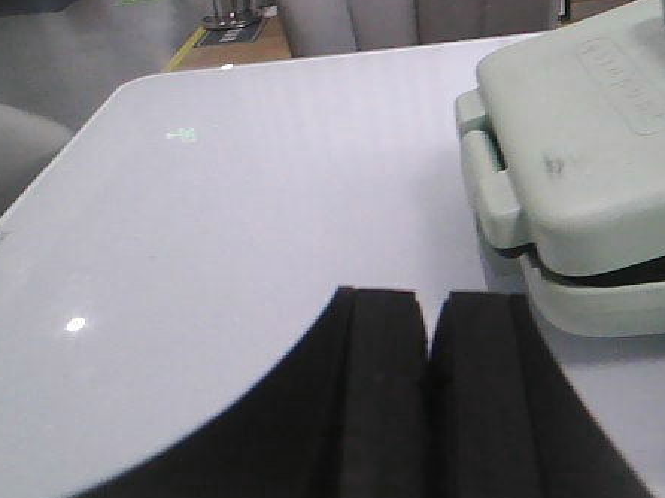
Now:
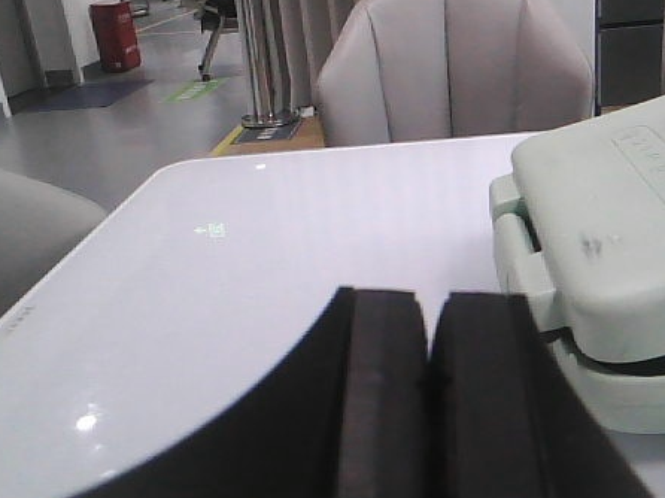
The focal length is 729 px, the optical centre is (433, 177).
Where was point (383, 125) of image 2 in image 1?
[348, 29]
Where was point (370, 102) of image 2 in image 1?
[334, 6]
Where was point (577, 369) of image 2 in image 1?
[542, 283]
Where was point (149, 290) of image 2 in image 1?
[123, 213]
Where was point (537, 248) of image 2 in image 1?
[502, 166]
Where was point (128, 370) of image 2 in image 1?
[111, 295]
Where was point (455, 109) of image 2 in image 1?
[421, 9]
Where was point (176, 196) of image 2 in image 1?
[141, 115]
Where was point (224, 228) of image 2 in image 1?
[193, 148]
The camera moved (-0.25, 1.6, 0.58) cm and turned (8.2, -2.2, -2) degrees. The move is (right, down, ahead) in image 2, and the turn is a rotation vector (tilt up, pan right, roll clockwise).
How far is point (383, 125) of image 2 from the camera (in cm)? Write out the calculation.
Same point in image 1: (348, 29)
Lens distortion: small
Without the rotation = (348, 29) rotated by (-8.2, 2.2, 2) degrees = (381, 133)
Shift in y = 133 − 125 = 8 px, too small to triangulate
Depth ≈ 134.6 cm
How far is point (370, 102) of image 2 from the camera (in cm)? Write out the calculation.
Same point in image 1: (334, 6)
Lens distortion: small
Without the rotation = (334, 6) rotated by (-8.2, 2.2, 2) degrees = (368, 111)
Shift in y = 111 − 102 = 9 px, too small to triangulate
Depth ≈ 131.8 cm
